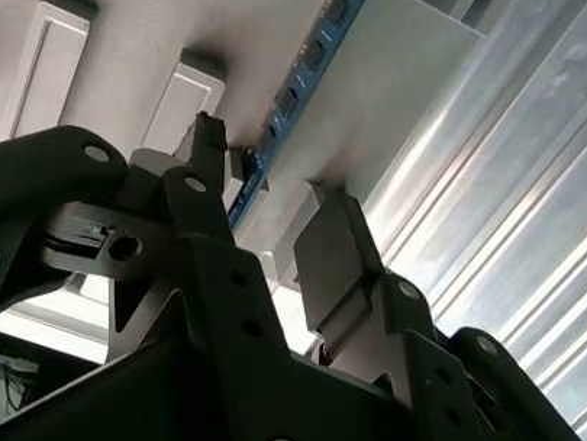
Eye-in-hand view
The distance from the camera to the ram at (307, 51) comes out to 194 millimetres.
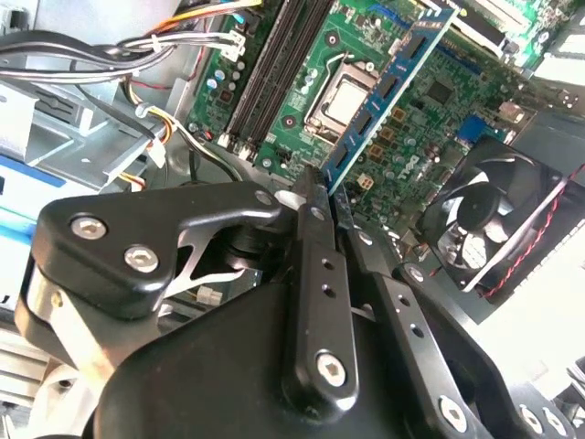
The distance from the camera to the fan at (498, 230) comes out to 236 millimetres.
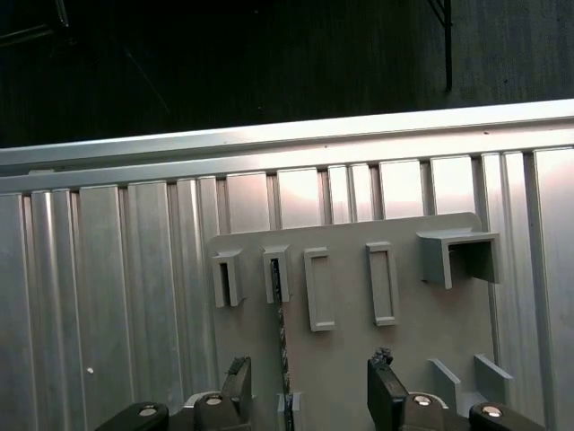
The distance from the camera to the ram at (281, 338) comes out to 255 millimetres.
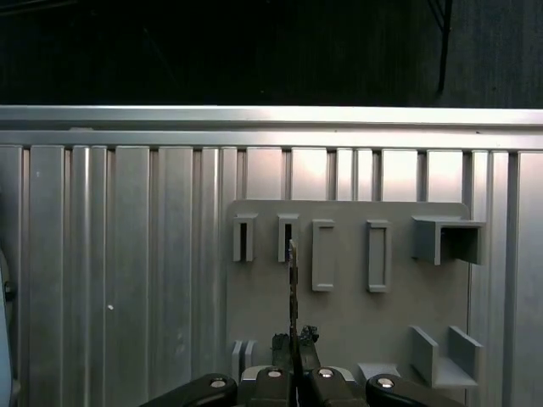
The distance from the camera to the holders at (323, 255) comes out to 281 millimetres.
